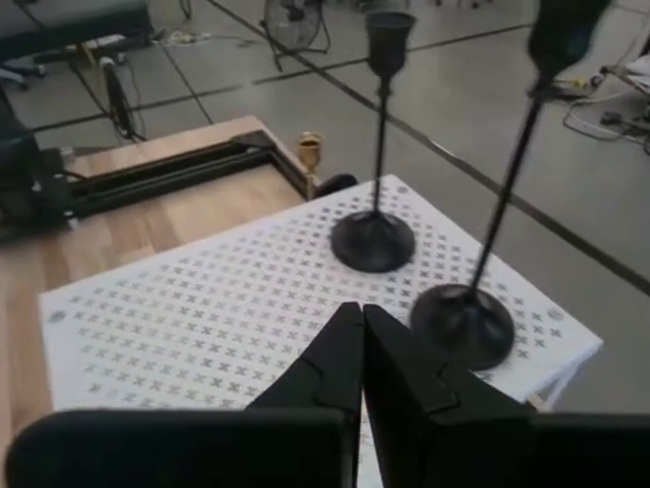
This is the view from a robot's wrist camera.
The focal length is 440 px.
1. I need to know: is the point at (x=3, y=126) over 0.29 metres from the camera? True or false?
True
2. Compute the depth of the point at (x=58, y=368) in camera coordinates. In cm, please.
27.2
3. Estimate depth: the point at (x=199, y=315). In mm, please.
306
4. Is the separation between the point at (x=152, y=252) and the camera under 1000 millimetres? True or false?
True
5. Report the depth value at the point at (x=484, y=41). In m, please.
3.924
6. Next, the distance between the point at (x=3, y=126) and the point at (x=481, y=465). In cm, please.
64.8
